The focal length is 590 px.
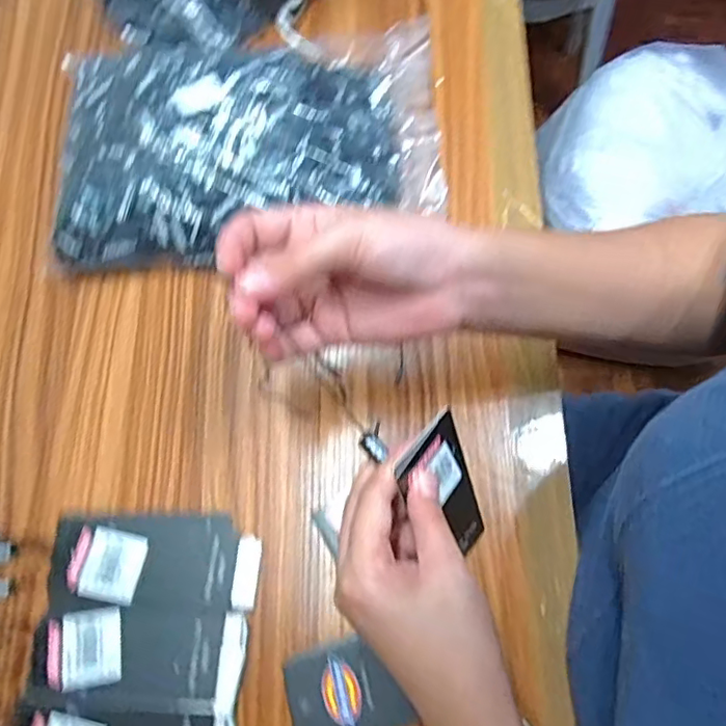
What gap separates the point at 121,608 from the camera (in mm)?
357

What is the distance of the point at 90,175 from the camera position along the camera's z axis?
0.41 metres

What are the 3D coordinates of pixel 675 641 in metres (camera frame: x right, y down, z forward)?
(0.124, 0.110, 0.230)

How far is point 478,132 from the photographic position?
0.46m

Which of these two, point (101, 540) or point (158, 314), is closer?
point (101, 540)

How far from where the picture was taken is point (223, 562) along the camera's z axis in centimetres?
36.8

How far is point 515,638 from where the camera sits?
0.36 metres

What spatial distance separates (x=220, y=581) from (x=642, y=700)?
0.785 ft

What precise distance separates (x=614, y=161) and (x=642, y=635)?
86.4cm

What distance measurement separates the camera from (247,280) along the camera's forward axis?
0.25 m

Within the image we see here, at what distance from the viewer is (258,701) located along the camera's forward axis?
34.9cm

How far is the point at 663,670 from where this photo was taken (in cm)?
23.0

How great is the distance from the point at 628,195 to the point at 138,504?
86.5cm

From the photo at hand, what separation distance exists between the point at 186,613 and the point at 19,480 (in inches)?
5.70

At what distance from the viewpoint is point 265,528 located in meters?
0.38

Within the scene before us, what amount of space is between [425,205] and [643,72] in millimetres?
733

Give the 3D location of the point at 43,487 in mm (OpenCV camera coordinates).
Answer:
(-210, 82, 389)

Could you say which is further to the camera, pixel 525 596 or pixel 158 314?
pixel 158 314

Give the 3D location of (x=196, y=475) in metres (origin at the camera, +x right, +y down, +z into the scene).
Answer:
(-0.110, 0.074, 0.390)

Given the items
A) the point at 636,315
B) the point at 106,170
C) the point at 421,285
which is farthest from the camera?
the point at 106,170

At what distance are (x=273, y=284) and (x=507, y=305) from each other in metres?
0.11

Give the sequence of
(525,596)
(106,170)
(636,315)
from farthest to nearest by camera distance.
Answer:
(106,170) > (525,596) > (636,315)

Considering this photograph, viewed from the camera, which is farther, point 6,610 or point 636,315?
point 6,610
